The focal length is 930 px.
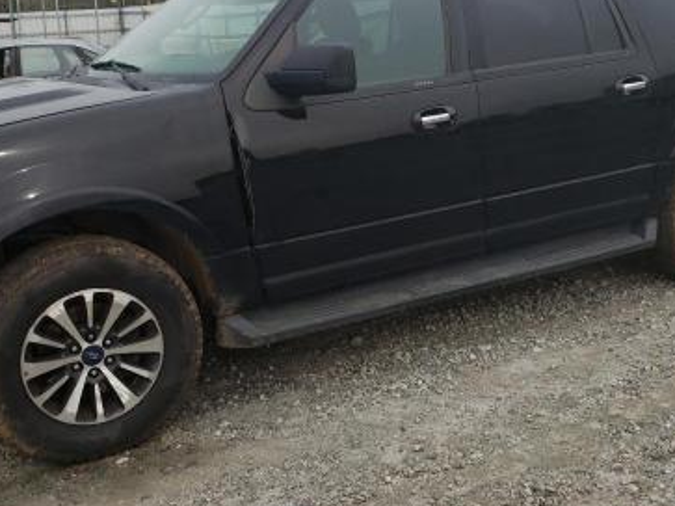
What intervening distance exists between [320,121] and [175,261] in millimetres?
856

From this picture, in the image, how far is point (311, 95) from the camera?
3.89 metres

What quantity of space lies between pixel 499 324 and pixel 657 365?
87cm

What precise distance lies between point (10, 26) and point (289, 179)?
92.1 feet

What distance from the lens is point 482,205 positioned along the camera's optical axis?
4447 mm

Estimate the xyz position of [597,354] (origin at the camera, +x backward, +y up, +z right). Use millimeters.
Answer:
(-4570, -490, 1266)

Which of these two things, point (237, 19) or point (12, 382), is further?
point (237, 19)

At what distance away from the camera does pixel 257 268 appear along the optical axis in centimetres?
398

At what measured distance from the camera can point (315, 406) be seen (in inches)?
163

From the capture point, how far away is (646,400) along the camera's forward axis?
160 inches

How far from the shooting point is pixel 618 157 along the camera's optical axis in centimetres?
485

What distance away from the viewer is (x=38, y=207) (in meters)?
3.44

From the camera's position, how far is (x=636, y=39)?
4881 mm

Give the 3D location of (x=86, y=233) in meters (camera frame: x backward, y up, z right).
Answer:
(-3.82, 0.08, -1.02)

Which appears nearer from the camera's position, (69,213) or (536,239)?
(69,213)

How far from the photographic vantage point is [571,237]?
16.1ft

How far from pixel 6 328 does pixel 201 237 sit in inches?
32.6

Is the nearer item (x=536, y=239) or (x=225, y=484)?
(x=225, y=484)

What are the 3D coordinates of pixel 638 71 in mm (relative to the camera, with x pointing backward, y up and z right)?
(-4844, 951, 1580)

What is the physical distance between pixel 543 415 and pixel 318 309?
1053 millimetres

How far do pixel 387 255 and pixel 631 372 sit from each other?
125cm
